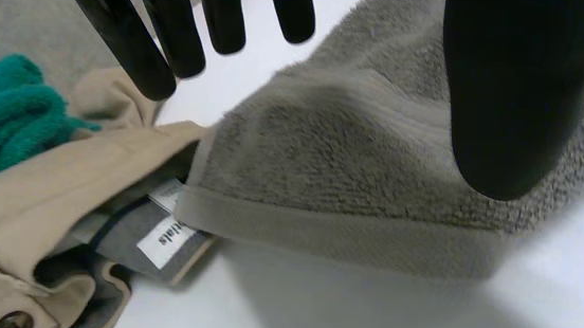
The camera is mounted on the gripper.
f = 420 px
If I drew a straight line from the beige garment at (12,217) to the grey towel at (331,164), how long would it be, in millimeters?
~168 millimetres.

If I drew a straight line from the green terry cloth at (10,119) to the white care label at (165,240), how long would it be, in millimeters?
~154 millimetres.

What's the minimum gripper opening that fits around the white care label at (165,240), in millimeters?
~23 millimetres.

